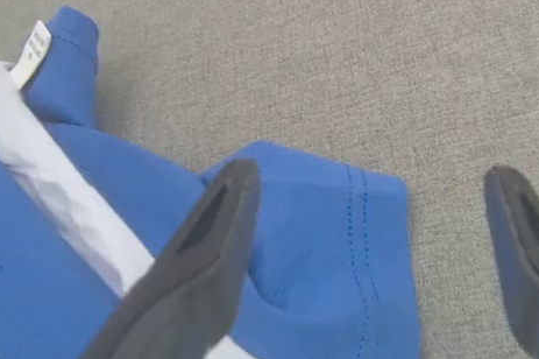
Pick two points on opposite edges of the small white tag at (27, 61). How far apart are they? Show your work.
Physical span: about 2.7 cm
Opposite edges: (15, 86), (46, 28)
Span in pixels = sqrt((46 - 15)^2 + (86 - 28)^2) = 66 px
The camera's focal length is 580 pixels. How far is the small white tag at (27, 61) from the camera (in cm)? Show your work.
Depth = focal length * physical span / span in pixels = 580 * 2.7 / 66 = 23.7 cm
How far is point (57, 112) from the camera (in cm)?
23.1
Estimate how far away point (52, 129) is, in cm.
21.9
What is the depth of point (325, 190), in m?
0.184
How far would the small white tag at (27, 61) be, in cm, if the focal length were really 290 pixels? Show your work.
Depth = focal length * physical span / span in pixels = 290 * 2.7 / 66 = 11.9 cm
